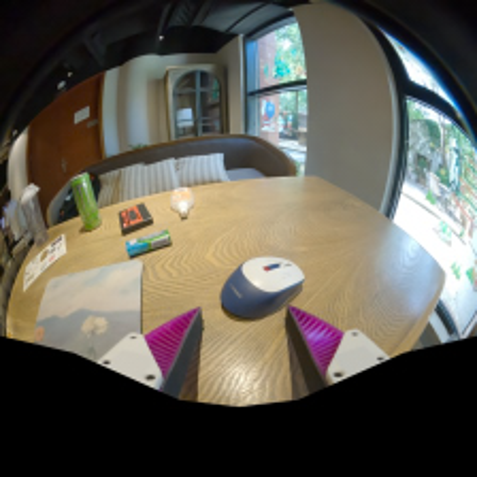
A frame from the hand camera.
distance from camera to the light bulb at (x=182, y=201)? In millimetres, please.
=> Around 424 millimetres.
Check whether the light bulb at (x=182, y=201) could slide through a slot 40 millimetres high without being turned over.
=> Yes.
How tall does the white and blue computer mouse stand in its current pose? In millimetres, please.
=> Around 39 millimetres.
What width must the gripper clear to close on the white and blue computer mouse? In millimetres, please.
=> Around 64 millimetres.
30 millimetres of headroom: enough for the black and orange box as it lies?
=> Yes.
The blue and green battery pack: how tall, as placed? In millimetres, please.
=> Around 22 millimetres.
